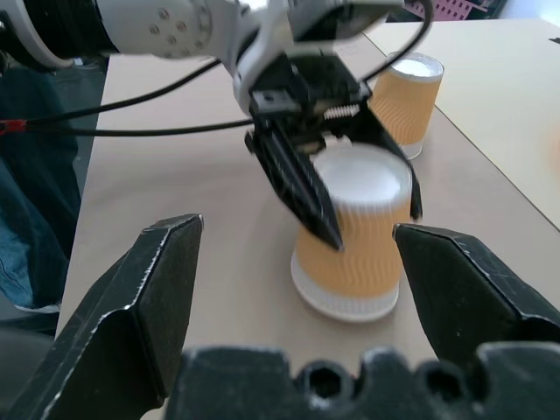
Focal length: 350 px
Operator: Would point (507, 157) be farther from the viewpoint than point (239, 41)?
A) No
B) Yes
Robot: B
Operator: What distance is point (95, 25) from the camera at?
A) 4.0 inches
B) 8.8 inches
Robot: B
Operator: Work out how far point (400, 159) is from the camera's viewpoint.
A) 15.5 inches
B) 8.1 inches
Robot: B
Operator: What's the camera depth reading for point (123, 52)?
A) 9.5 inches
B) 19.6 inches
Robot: A
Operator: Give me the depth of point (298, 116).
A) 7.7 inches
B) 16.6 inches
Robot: A
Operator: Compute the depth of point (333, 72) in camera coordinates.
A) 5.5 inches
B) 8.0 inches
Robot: B
